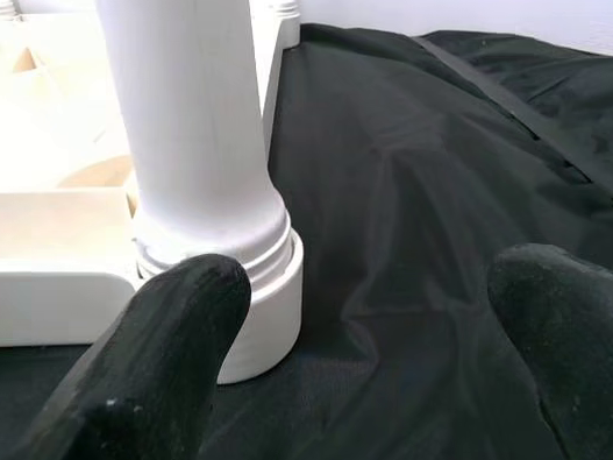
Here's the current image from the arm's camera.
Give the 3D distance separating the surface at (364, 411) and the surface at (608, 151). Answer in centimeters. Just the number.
24.4
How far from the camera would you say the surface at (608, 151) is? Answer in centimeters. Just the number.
28.1
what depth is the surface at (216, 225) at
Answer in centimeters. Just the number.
13.8
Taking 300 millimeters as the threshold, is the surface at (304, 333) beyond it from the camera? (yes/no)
no
